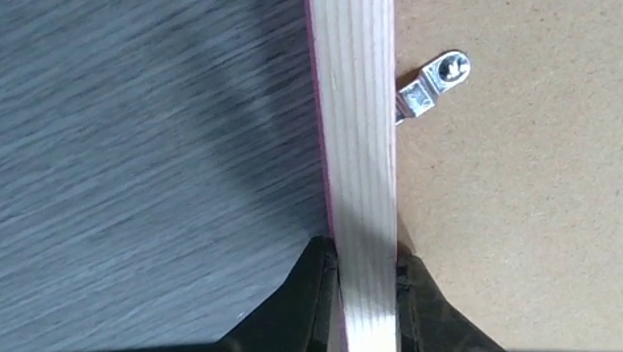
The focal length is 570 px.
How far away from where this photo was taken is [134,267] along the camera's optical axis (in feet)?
0.506

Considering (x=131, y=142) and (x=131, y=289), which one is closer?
(x=131, y=142)

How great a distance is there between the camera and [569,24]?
12.0cm

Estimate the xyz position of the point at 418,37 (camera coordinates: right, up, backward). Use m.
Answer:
(0.023, 0.030, -0.122)

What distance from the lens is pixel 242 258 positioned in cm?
15.6

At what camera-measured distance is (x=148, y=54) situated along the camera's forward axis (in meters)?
0.120

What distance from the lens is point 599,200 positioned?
0.492 ft

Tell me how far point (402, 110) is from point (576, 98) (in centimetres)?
4.3

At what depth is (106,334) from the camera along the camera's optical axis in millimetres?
169

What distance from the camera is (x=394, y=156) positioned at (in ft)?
0.437

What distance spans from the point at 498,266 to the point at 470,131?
0.050 metres

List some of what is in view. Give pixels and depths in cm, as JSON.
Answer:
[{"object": "pale wooden rail", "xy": [351, 73], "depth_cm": 12.2}]

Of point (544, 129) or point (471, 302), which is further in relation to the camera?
point (471, 302)

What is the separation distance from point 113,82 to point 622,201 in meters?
0.133

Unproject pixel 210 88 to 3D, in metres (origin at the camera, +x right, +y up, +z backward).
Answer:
(-0.021, 0.019, -0.126)

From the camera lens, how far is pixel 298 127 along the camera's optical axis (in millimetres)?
133

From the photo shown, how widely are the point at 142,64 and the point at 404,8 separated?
5.4 centimetres

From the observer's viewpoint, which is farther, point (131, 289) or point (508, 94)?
point (131, 289)
